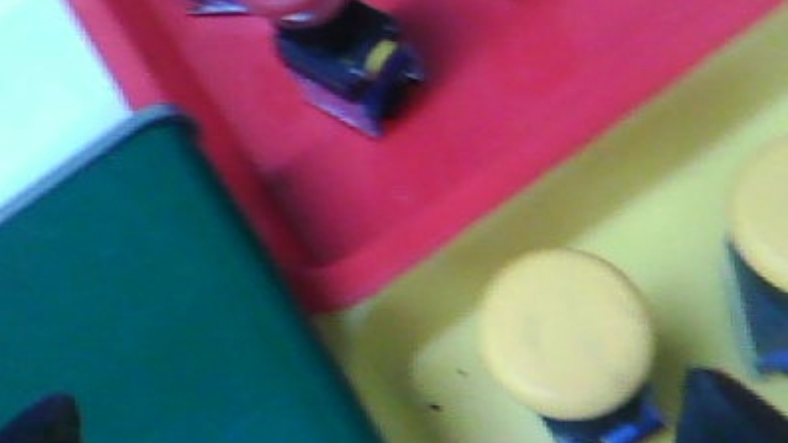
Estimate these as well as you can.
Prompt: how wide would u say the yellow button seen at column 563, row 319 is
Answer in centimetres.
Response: 3.7 cm

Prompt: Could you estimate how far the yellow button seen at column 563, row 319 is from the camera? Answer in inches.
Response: 8.3 in

